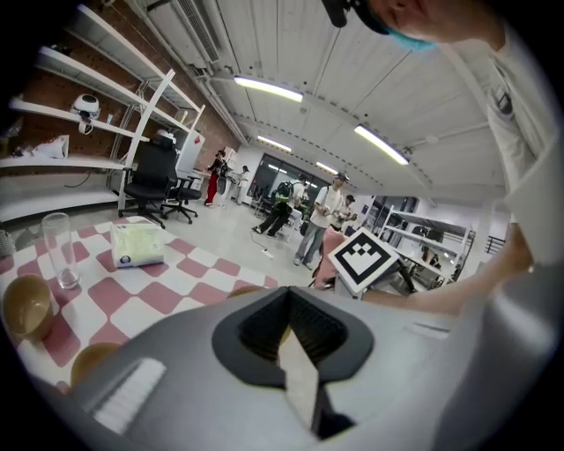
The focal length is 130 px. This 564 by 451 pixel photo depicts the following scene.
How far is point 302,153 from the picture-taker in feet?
14.442

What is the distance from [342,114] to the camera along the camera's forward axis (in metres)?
1.813

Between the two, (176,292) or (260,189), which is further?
(260,189)

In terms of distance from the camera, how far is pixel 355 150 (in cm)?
294.2

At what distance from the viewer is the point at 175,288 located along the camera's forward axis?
9.32 inches

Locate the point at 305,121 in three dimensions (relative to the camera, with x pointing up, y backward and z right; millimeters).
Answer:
(2452, -2691, 490)

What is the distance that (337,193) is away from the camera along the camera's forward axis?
2119mm

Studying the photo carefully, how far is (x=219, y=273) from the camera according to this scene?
1.187 ft

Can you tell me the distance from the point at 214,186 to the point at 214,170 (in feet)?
1.337

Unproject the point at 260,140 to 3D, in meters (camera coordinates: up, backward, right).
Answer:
(3.159, -4.520, -0.928)

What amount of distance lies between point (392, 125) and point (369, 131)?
1.678ft

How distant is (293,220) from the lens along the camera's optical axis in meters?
3.130

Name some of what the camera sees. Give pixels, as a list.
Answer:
- brick wall [88,88]
- ribbed white ceiling [352,79]

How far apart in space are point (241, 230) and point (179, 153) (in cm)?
186.7

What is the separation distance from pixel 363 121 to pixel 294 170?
10.178 ft

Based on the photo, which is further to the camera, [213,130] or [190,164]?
[213,130]

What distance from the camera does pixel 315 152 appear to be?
3846mm

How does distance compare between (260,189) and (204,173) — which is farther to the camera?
(260,189)
